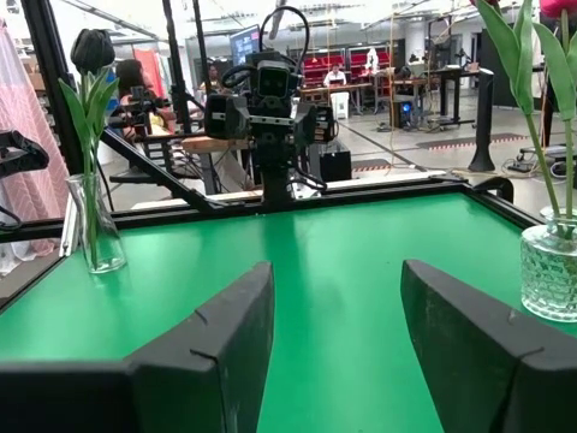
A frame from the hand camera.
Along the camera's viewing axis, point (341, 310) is 0.437 metres out.
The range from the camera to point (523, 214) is 0.606 metres.
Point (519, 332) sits 0.065 metres from the camera.
